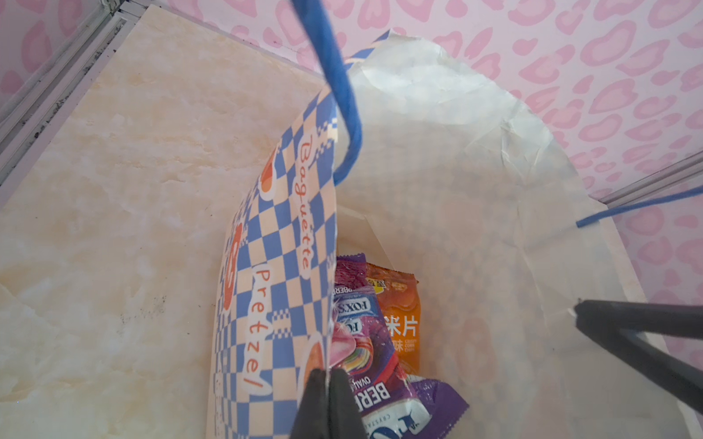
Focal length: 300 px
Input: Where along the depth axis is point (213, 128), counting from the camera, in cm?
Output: 40.8 cm
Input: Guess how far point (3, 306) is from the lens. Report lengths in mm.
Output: 239 mm
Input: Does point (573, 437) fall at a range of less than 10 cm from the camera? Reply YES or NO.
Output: NO
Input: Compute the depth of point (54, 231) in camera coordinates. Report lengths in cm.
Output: 27.8 cm
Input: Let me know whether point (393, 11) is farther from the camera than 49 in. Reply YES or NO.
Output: NO
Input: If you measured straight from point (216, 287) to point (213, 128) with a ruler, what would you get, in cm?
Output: 21.4 cm
